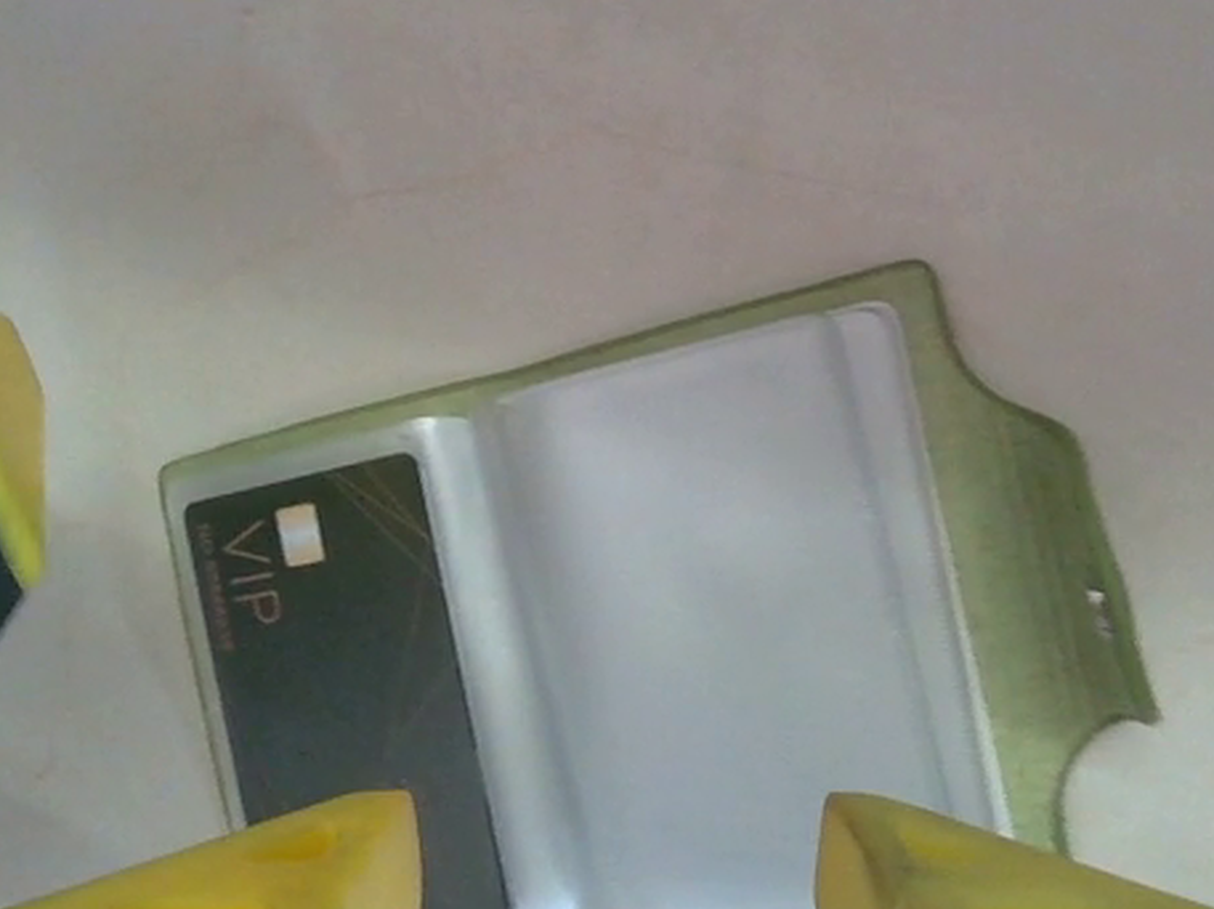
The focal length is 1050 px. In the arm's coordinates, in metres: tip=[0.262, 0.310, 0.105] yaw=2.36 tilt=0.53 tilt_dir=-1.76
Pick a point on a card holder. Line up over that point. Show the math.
Card holder: pixel (715, 607)
Going straight down, the gripper lands at: (772, 656)
Gap right in the picture ~ -0.010 m
Gap up in the picture ~ 0.009 m
Picture right, in the arm's axes = (cos(yaw), sin(yaw)) = (cos(2.36), sin(2.36)) = (-0.710, 0.704)
Picture up, in the arm's axes = (-sin(yaw), cos(yaw)) = (-0.704, -0.710)
Move = gap right * picture right + gap up * picture up = -0.010 * (-0.710, 0.704) + 0.009 * (-0.704, -0.710) = (0.001, -0.013) m
Goal = tip + move = (0.262, 0.310) + (0.001, -0.013) = (0.263, 0.297) m
Distance to move = sqrt(0.001**2 + (-0.013)**2) = 0.013 m
Lined up before moving (within 0.02 m)? 0.013 < 0.02, so yes
